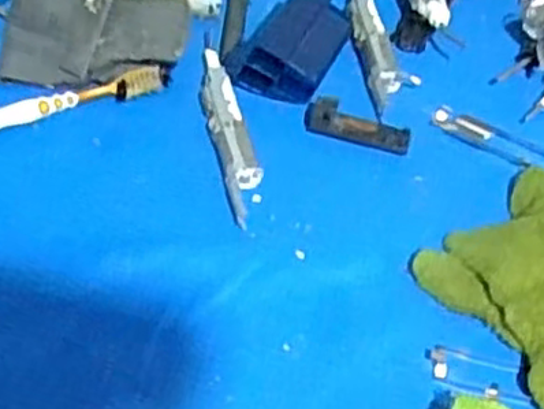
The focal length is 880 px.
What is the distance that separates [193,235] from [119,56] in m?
0.136

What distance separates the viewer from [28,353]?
0.407 metres

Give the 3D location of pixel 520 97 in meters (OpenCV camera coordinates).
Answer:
(0.150, -0.065, 0.540)

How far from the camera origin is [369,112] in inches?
20.72

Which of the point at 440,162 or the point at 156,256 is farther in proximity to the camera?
the point at 440,162

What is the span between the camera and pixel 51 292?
42.6 centimetres

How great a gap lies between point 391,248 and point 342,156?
69mm

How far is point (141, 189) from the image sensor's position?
0.473 meters

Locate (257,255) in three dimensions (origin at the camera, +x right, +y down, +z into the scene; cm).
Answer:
(-0.7, 2.6, 45.0)

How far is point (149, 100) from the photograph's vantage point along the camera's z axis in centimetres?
51.2

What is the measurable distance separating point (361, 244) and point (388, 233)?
1.7 cm

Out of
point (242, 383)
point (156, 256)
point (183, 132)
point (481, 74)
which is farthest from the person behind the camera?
point (481, 74)

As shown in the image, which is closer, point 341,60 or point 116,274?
point 116,274

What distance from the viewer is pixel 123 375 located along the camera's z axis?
1.321ft

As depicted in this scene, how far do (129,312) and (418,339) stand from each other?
0.462 feet

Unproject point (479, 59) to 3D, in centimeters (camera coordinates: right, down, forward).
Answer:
(13.0, -9.1, 56.0)

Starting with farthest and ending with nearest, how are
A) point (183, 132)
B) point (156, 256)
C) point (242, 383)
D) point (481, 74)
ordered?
point (481, 74)
point (183, 132)
point (156, 256)
point (242, 383)

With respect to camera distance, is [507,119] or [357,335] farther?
[507,119]

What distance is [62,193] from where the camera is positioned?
0.465m

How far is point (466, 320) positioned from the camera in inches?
17.10

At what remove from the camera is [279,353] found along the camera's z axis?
416 millimetres

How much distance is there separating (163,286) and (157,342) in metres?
0.031

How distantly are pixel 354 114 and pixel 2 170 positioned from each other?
20.4 cm
